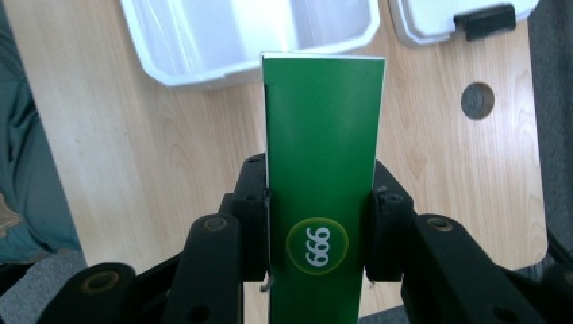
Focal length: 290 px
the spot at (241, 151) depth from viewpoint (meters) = 0.34
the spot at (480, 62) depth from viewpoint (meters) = 0.37
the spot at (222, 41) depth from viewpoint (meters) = 0.33
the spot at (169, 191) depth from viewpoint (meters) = 0.34
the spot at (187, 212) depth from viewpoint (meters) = 0.34
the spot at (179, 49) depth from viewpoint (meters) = 0.32
